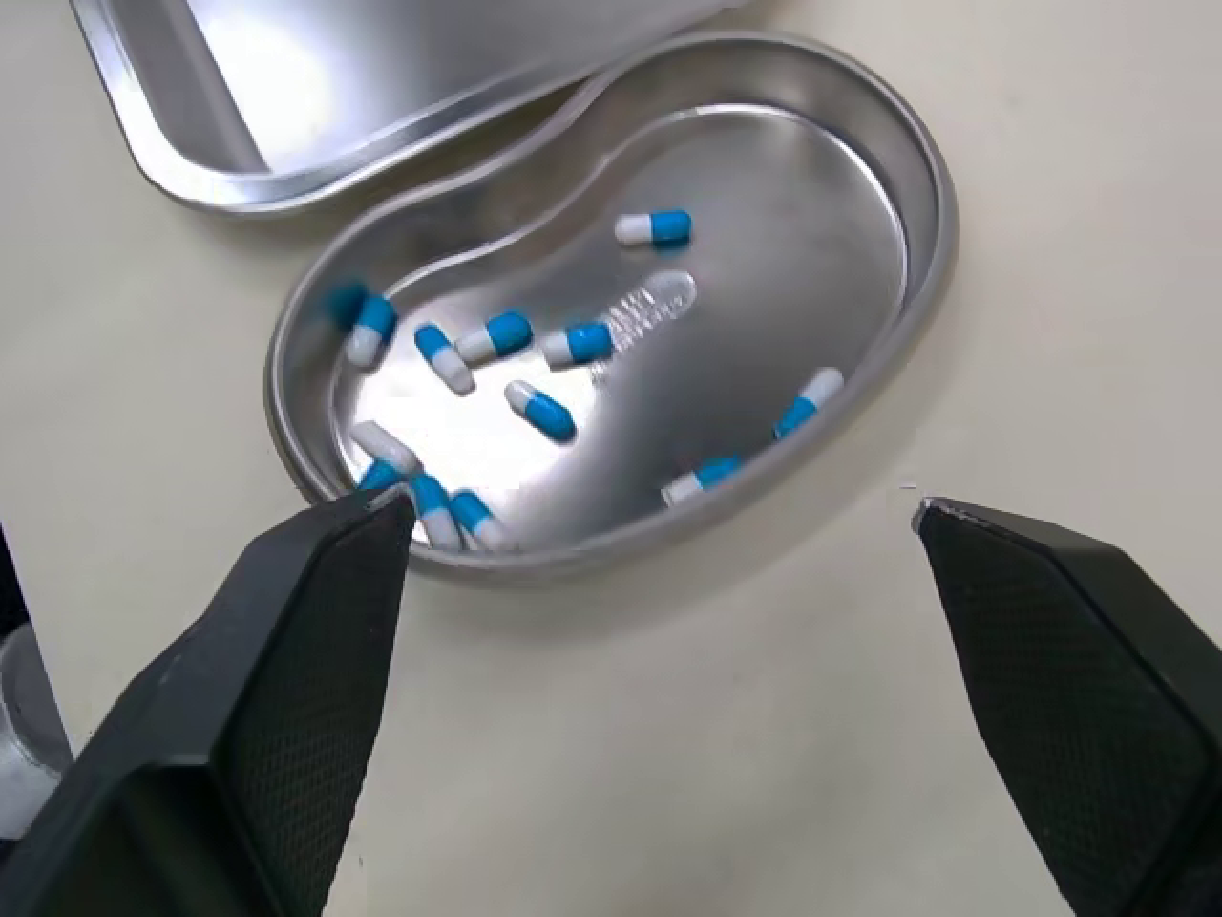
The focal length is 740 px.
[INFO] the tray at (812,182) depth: 21 centimetres
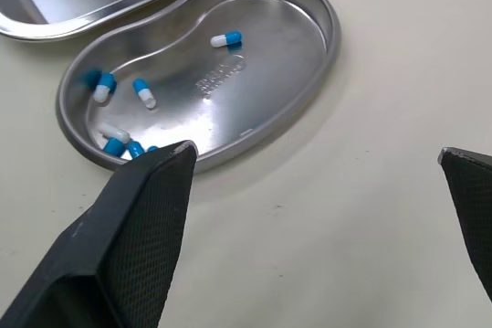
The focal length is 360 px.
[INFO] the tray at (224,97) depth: 22 centimetres
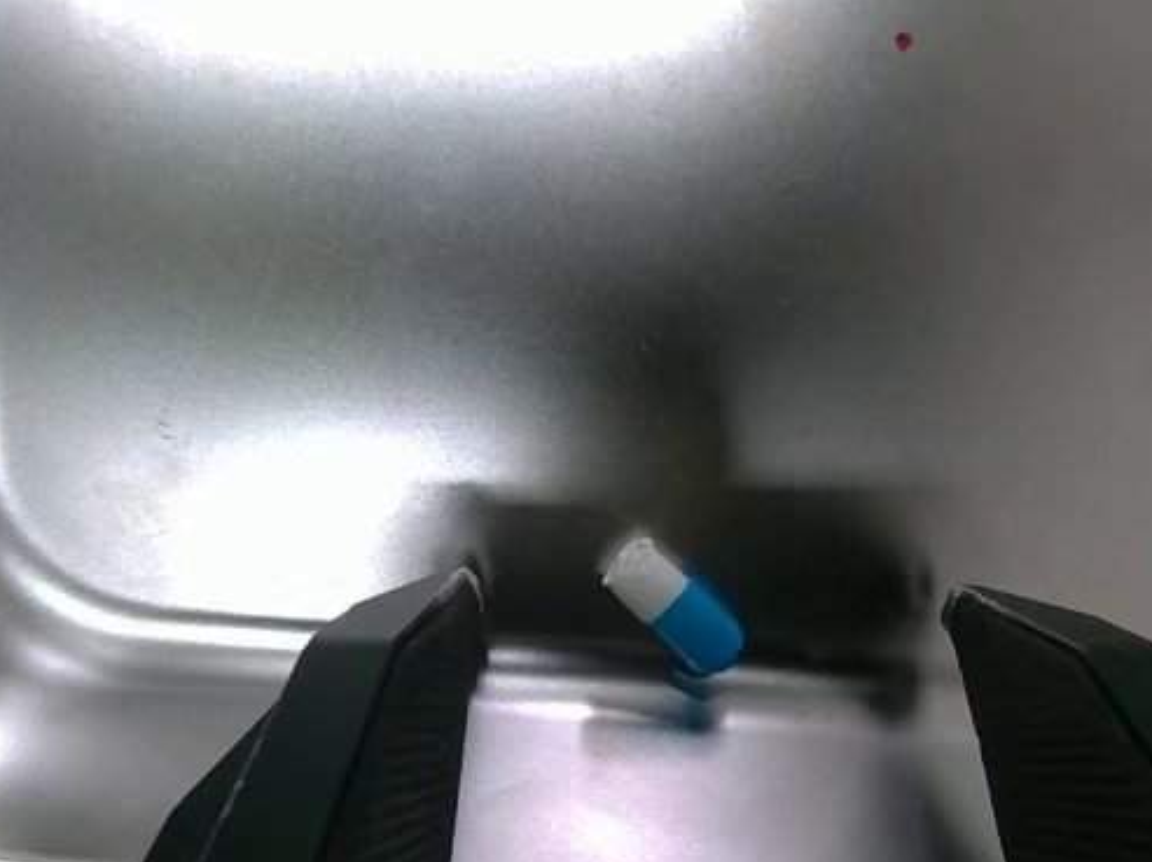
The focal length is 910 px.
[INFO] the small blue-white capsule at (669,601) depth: 10 centimetres
